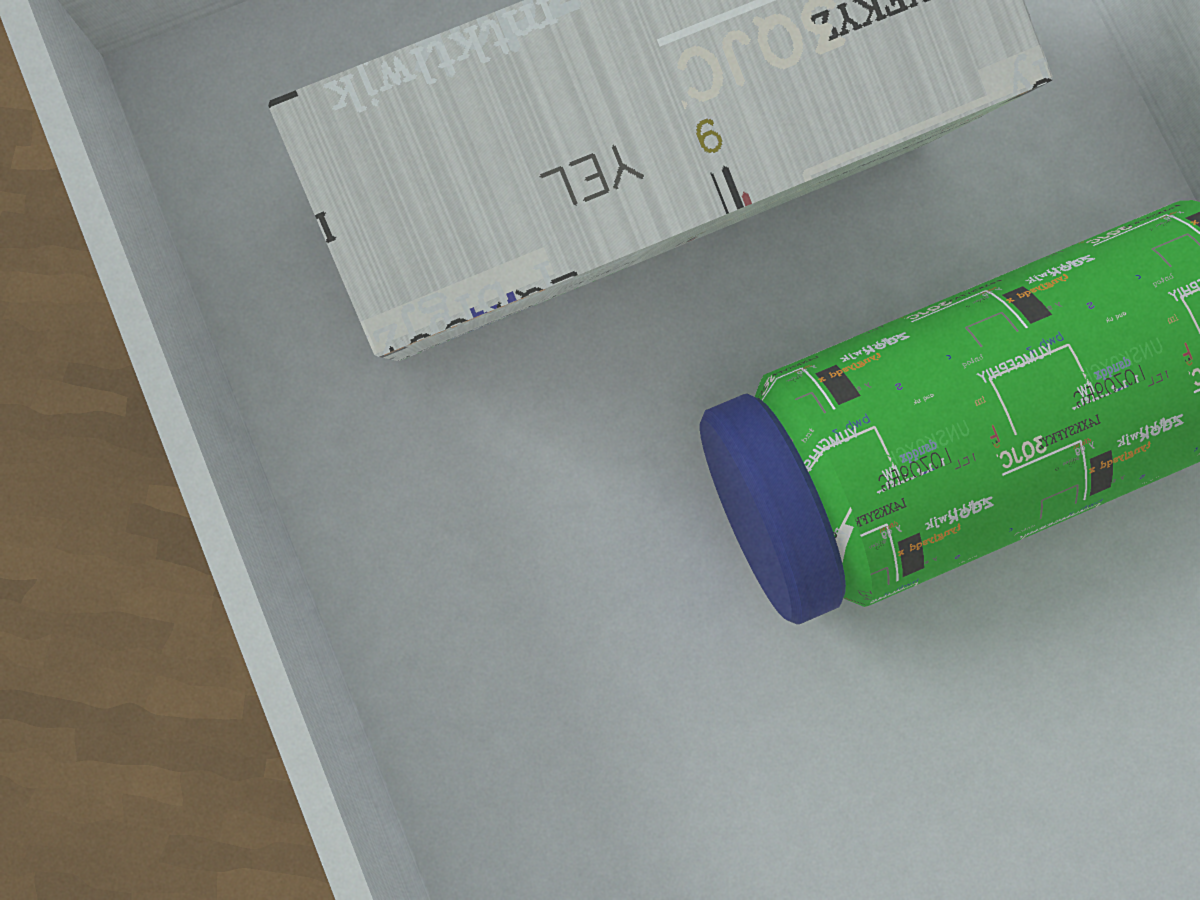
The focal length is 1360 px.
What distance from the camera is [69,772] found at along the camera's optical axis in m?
0.380

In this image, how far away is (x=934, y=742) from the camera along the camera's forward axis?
1.244ft

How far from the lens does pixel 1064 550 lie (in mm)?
388

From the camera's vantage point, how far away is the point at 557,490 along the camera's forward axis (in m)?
0.390

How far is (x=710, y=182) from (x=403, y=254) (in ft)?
0.237

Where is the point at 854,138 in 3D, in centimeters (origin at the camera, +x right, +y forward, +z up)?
(5.9, 31.6, 7.2)

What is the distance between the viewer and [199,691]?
1.258ft

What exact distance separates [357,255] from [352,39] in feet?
0.444

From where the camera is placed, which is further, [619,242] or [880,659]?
[880,659]

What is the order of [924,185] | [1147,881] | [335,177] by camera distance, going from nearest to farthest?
[335,177] < [1147,881] < [924,185]

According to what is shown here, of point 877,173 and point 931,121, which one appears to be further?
point 877,173

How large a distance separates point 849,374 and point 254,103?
0.658 feet

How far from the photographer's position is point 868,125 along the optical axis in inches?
12.44

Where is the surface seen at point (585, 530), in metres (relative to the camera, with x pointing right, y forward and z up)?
(-0.004, 0.388, -0.023)

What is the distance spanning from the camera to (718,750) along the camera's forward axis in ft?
1.242

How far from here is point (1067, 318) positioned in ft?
1.094

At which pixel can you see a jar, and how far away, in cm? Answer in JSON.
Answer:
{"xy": [968, 420], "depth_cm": 32.7}

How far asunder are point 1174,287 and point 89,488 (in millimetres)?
299
